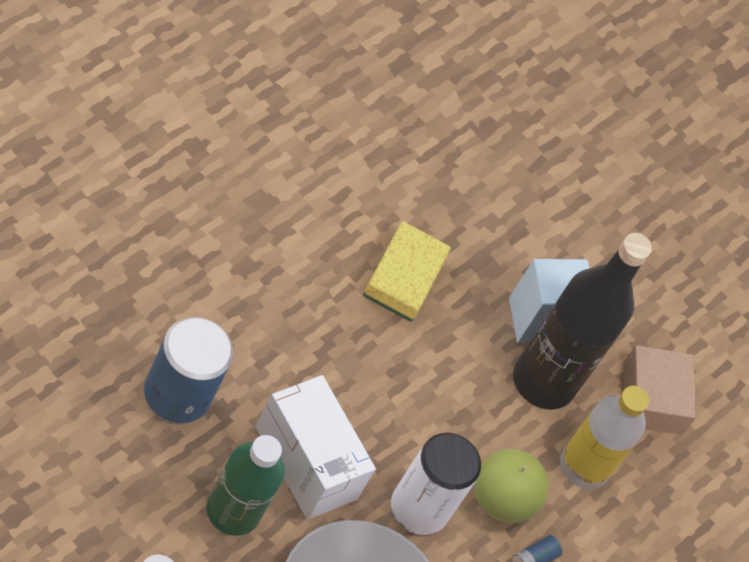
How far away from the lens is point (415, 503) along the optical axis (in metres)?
3.139

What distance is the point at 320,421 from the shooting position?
3139mm

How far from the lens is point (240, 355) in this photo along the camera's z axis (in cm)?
324.1

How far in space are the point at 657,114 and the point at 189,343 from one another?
749 mm

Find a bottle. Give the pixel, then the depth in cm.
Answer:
(580,328), 316.8 cm

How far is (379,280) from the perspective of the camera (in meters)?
3.301

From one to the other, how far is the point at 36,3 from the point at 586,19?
2.207 feet

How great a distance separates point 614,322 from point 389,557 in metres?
0.344

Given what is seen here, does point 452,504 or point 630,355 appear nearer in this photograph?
point 452,504

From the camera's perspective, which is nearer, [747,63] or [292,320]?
[292,320]

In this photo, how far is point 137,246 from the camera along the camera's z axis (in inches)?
128.84

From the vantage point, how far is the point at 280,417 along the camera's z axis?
3.139 meters

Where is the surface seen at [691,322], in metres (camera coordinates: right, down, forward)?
(0.364, 0.047, 3.425)

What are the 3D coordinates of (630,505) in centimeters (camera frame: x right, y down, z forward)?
(28.1, 24.6, 328.2)

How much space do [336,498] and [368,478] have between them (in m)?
0.040

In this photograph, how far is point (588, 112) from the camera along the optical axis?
3.534m

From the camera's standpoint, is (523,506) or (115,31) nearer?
(523,506)

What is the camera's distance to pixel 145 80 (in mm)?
3384
